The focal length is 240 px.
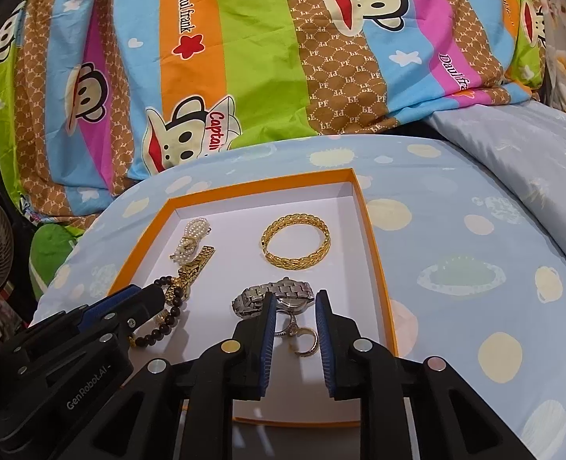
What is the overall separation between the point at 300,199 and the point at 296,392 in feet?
0.577

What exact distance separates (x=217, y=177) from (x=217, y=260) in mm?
171

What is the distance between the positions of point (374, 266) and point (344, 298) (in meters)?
0.029

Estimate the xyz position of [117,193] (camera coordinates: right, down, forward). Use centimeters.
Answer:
(-39.4, -9.1, 47.8)

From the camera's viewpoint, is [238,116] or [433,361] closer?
[433,361]

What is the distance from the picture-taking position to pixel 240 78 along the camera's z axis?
38.5 cm

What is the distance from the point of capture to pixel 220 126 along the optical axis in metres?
0.418

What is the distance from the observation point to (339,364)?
6.5cm

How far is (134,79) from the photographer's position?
367mm

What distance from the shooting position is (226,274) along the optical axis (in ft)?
0.628

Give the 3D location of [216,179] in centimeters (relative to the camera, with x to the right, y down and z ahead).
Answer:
(-9.6, -7.3, 33.4)

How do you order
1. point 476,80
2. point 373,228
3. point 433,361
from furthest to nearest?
point 476,80 → point 373,228 → point 433,361

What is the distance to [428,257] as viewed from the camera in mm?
158

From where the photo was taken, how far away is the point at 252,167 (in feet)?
1.107

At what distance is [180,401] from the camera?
0.063m

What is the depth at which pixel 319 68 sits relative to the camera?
0.380m

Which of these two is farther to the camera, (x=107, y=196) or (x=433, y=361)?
(x=107, y=196)

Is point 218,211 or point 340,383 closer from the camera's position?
point 340,383

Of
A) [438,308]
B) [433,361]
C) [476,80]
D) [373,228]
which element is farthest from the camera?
[476,80]

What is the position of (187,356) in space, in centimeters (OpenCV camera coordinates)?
(-6.7, 8.5, 14.1)

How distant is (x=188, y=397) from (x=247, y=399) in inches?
0.81

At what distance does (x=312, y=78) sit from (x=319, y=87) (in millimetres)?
22

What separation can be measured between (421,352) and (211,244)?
0.194 meters
